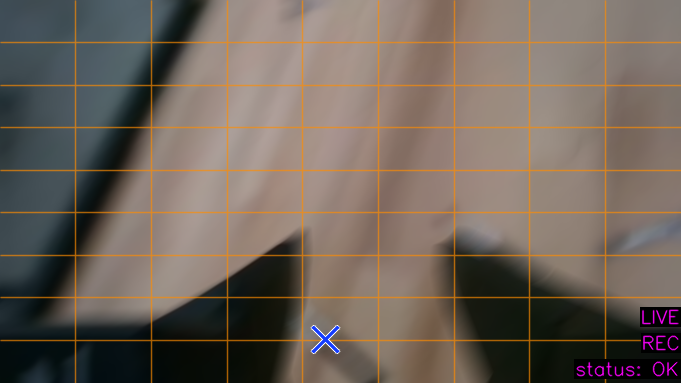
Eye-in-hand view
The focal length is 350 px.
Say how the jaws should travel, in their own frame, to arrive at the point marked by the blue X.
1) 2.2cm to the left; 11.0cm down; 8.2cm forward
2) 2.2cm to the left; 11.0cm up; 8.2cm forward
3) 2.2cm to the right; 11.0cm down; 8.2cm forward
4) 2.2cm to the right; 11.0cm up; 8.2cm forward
1)
